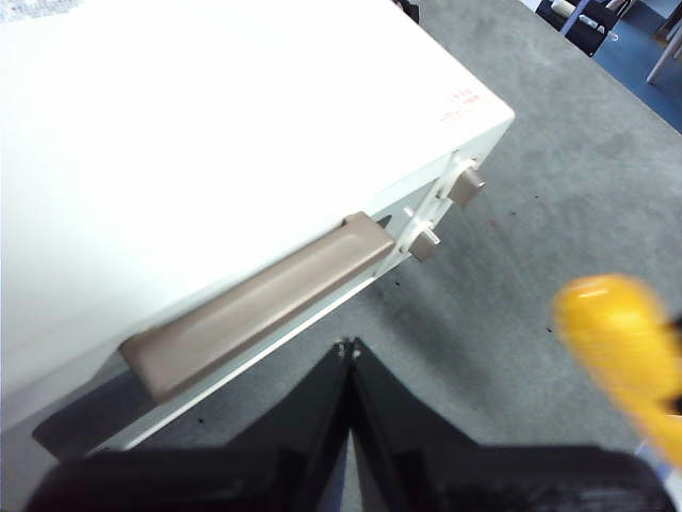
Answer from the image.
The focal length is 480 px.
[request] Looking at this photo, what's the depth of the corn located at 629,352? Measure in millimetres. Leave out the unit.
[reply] 230
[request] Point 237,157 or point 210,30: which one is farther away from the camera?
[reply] point 210,30
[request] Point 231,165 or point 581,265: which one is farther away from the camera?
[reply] point 581,265
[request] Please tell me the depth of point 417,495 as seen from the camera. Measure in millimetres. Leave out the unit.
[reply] 57
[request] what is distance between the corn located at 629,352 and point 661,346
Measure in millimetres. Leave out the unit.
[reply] 14
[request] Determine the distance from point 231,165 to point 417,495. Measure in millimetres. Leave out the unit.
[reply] 203
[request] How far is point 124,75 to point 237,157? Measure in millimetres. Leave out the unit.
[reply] 75
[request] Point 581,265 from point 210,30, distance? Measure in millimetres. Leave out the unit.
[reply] 463
